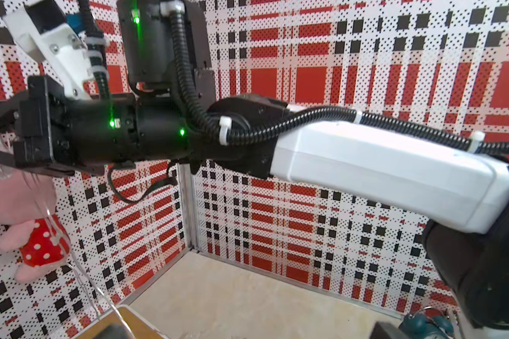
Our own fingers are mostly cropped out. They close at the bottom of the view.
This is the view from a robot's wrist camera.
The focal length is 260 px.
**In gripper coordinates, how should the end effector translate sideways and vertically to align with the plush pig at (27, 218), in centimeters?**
left: 32.4; down: 11.7

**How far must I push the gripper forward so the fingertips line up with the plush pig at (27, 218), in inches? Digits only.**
10.2

